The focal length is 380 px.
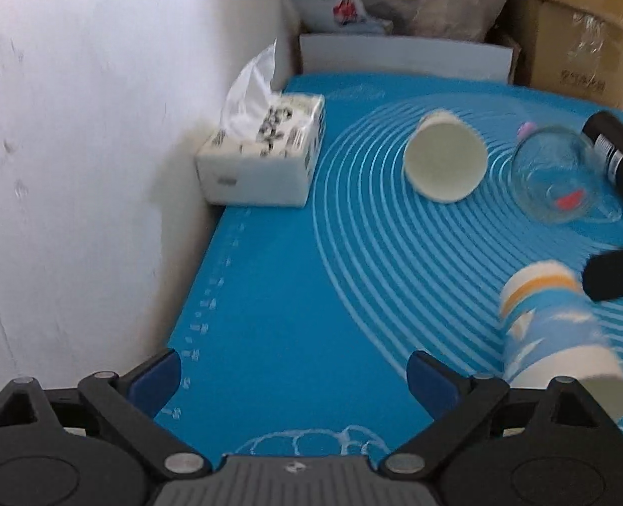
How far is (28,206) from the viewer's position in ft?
0.425

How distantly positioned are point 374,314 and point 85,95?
0.208m

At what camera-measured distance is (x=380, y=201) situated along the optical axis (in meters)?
0.309

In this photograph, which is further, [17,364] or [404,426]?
[404,426]

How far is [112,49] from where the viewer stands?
0.559 feet

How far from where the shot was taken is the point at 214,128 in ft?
1.052

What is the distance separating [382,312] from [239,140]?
168 millimetres

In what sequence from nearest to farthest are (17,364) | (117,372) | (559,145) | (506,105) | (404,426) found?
1. (17,364)
2. (404,426)
3. (117,372)
4. (559,145)
5. (506,105)

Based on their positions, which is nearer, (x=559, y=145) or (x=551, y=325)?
(x=551, y=325)

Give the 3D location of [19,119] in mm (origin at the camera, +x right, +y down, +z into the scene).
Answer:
(-123, -59, 117)

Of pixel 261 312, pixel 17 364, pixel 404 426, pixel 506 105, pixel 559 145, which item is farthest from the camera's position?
pixel 506 105

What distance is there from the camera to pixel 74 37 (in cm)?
13.8

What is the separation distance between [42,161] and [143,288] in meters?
0.114

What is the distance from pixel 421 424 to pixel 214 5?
370 mm

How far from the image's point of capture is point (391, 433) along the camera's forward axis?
0.562ft

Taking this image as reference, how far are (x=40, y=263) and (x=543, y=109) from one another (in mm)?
625

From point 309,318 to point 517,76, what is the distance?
0.710 meters

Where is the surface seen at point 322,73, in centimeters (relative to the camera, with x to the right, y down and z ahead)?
(2.1, -31.2, 60.0)

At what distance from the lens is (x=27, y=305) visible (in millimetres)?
129

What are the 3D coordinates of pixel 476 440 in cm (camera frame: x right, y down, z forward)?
(3.7, 4.1, 7.0)

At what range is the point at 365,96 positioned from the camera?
489 mm

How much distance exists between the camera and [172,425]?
178mm

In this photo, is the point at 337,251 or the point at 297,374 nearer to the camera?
the point at 297,374
